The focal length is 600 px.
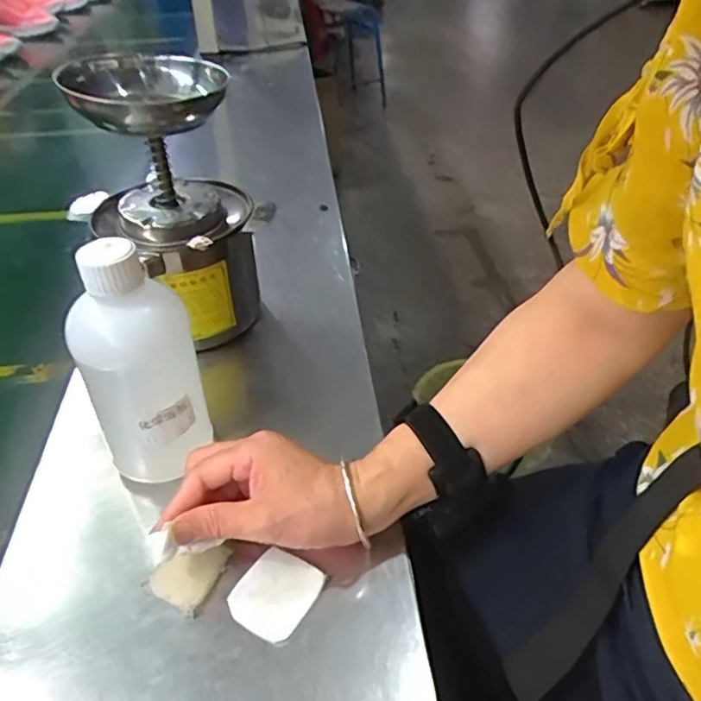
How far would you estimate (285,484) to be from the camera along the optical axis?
35.7 cm

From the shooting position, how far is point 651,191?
29.0 centimetres

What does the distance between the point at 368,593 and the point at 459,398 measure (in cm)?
13.6

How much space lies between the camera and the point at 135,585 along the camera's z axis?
375mm

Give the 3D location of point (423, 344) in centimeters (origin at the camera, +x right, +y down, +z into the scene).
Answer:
(21.5, -1.7, 176.2)

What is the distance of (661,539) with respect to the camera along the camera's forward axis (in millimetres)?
325

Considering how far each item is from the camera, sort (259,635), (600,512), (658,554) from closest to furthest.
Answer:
1. (658,554)
2. (259,635)
3. (600,512)

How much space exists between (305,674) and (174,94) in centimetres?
45.5

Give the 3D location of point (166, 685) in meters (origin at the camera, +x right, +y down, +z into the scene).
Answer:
(-0.103, 0.188, 0.335)

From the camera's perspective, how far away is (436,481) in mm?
378

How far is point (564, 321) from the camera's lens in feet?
1.240

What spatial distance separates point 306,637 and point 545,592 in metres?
0.168

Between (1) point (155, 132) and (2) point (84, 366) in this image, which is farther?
(1) point (155, 132)

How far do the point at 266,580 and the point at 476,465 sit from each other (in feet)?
0.494

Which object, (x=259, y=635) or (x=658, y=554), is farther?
(x=259, y=635)

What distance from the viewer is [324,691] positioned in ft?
1.096

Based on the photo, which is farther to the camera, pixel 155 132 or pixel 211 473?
pixel 155 132

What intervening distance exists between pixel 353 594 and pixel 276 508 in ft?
0.260

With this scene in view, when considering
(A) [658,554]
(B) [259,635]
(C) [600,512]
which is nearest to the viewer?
(A) [658,554]

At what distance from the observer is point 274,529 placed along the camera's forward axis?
349mm

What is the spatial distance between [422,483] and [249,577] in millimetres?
124

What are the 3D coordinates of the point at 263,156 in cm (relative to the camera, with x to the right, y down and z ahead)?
(-18.1, -40.3, 124.7)

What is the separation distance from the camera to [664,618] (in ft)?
0.992
